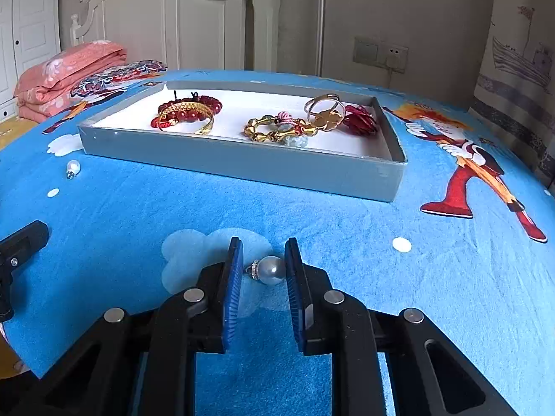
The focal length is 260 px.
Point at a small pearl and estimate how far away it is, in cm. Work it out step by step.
Pixel: (272, 267)
Edge pixels: (271, 255), (271, 285)
Apparent size = 285 - 255 = 30 px
Actual size ~ 1.4 cm
Distance = focal length * actual size / apparent size = 260 * 1.4 / 30 = 12.1 cm
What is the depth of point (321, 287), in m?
0.083
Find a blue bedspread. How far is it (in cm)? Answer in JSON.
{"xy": [136, 231], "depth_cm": 14.4}
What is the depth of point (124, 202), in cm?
16.7
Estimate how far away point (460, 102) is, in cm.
63.1
